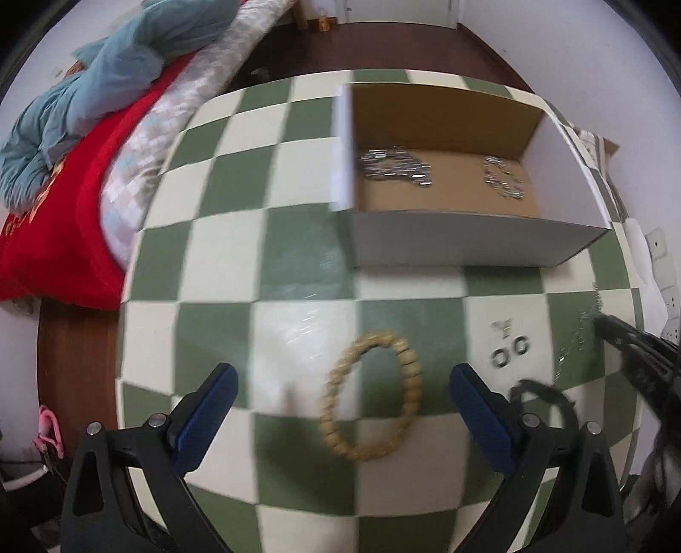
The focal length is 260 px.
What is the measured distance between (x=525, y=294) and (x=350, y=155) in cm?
16.2

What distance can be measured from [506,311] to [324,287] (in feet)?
0.44

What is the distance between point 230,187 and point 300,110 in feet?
0.40

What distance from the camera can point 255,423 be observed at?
160mm

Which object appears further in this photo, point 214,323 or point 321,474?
point 214,323

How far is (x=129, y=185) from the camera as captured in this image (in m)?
0.24

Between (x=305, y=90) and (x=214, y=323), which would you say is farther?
(x=305, y=90)

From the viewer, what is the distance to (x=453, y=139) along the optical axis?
0.621 feet

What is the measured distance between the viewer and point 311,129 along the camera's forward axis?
22.9cm

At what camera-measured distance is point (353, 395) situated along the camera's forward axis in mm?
160

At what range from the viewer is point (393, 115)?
0.17m

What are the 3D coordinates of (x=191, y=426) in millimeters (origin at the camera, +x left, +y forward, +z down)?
(49, 66, 44)

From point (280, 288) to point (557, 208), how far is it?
0.767ft

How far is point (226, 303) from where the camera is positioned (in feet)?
0.61

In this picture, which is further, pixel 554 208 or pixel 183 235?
pixel 183 235

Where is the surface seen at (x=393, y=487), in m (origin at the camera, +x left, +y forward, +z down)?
(-0.035, 0.138, 0.136)

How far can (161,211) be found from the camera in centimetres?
22.3

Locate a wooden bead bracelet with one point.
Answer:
[375,396]
